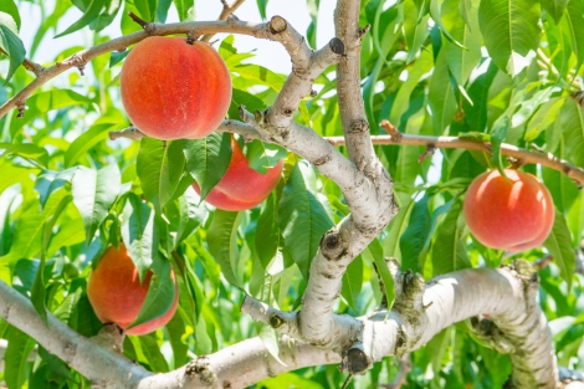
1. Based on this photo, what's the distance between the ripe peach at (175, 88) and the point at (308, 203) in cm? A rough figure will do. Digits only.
19
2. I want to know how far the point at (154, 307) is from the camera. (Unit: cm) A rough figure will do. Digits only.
127
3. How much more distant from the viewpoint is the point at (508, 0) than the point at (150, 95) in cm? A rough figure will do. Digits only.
18
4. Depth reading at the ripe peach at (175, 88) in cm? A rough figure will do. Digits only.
105
